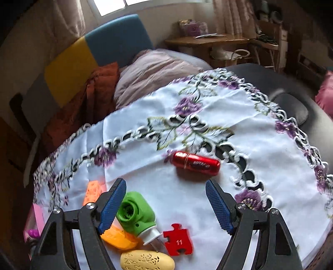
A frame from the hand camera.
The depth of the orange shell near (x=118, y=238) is 12.9 centimetres.
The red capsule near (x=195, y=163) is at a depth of 17.3 centimetres.
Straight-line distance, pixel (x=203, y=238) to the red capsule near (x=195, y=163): 10.5 centimetres.
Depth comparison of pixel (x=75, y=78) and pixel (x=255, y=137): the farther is pixel (x=75, y=78).
